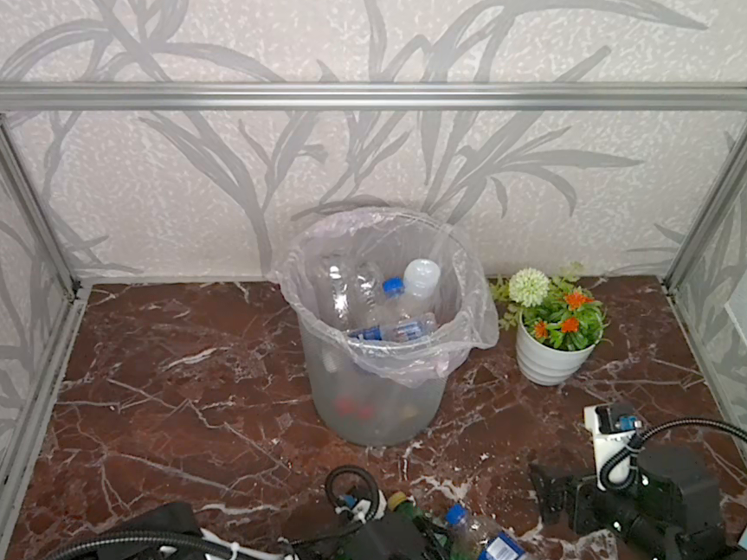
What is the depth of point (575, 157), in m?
1.063
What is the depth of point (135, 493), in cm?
96.0
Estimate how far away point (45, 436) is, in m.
1.023
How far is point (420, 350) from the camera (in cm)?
77.3
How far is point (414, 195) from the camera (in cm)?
112.8
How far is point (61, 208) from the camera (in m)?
1.129
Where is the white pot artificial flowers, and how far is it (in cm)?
(560, 324), 97.3 cm
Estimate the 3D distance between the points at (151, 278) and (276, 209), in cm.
30.5
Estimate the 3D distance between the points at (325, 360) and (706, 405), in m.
0.662
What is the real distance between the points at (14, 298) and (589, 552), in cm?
100.5
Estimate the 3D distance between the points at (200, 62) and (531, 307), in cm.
63.1
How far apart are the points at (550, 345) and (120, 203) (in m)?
0.771
